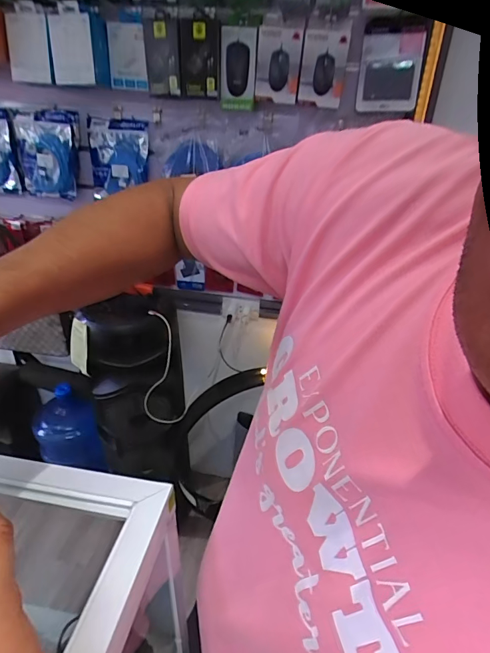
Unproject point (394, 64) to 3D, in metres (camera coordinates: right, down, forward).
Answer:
(0.315, -0.553, 0.841)

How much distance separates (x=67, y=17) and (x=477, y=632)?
101.6 cm

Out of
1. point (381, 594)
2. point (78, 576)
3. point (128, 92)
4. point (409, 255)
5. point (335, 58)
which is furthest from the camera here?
point (78, 576)

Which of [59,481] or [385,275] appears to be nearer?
[385,275]

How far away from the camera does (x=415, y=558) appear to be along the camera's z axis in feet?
0.588

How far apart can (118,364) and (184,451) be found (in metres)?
0.363

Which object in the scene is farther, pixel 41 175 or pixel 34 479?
pixel 41 175

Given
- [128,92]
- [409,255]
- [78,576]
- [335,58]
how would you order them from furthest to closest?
[78,576] > [128,92] > [335,58] > [409,255]

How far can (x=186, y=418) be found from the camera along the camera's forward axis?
1132 millimetres

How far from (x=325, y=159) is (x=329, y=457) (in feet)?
0.632

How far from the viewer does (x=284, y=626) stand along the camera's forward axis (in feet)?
0.820

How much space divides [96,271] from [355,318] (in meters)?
0.215

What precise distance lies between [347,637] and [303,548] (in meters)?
0.051

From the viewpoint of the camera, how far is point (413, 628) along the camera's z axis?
17.4 centimetres

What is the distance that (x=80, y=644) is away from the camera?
0.929 feet

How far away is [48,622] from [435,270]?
630mm

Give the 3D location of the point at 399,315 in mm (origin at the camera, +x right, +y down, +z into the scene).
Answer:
(83, -6, 214)

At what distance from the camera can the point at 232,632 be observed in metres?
0.303

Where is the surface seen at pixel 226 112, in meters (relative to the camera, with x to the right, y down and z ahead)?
(-0.044, -0.511, 0.951)

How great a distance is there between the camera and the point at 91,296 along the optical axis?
1.150ft

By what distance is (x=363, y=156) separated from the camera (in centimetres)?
25.5

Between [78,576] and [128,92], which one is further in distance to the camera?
[78,576]

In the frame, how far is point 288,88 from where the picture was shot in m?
0.899
